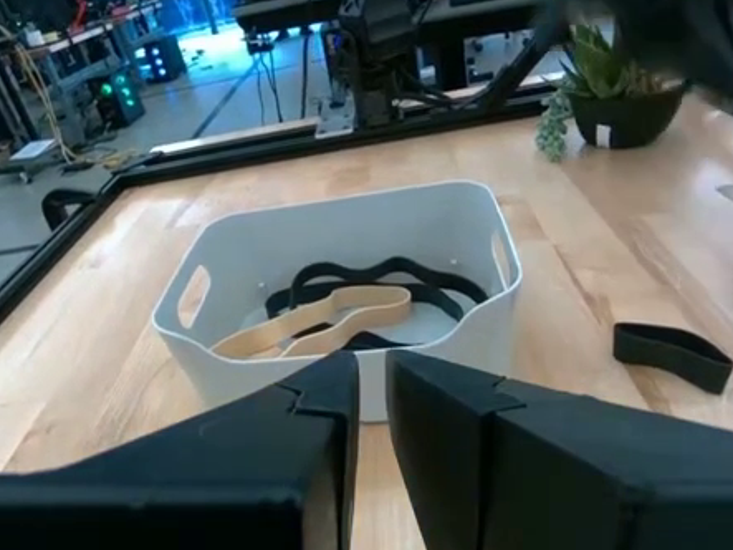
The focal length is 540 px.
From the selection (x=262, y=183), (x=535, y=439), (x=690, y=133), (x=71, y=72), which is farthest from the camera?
(x=71, y=72)

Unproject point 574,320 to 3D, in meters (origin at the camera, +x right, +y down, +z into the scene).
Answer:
(0.129, 0.029, 0.349)

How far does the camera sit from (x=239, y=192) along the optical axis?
2.063 feet

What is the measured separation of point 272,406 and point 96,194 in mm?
690

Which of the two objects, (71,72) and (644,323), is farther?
(71,72)

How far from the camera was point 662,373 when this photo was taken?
0.302 metres

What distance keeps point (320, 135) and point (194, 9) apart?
14.395 feet

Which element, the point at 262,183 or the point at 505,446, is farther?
the point at 262,183

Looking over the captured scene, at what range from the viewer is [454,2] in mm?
1077

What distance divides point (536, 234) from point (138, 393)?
32.5 centimetres

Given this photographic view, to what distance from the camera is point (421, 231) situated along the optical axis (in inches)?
14.84

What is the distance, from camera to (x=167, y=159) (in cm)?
74.5

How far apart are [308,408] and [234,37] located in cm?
504.4

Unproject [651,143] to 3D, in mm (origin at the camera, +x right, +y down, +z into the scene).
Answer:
(275, -128, 546)

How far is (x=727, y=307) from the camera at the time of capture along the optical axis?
338 millimetres

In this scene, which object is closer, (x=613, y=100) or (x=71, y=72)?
(x=613, y=100)

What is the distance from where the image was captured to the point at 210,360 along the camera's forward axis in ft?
0.885

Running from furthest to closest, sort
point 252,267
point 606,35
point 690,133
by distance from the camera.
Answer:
1. point 690,133
2. point 606,35
3. point 252,267

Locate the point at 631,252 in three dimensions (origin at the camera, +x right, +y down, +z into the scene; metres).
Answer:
(0.188, -0.016, 0.401)

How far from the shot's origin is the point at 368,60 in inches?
25.31

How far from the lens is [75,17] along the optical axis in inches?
149.97

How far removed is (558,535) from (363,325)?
0.302 m

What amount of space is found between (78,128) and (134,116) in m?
0.441
